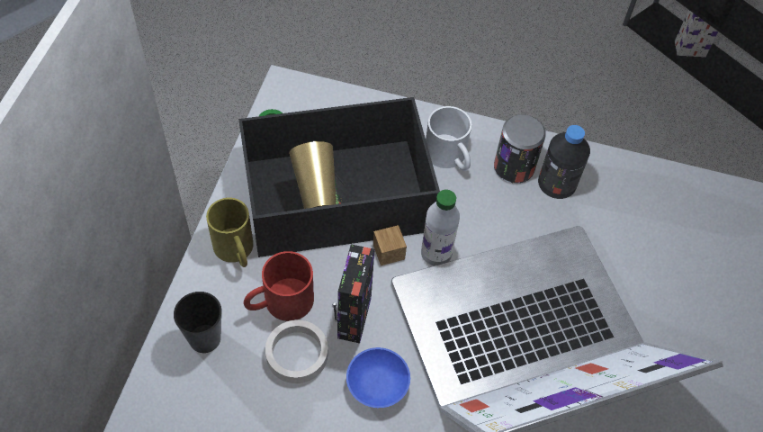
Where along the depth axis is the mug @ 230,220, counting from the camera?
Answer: 5.0 feet
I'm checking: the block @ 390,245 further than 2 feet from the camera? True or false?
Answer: True
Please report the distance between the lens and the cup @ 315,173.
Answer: 4.8 feet
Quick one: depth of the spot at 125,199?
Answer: 6.4 feet
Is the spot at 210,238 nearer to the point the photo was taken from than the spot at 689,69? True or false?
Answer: True
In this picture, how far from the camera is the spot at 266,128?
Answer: 5.1 feet
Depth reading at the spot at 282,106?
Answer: 5.5 feet
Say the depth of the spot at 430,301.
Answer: 4.8 feet
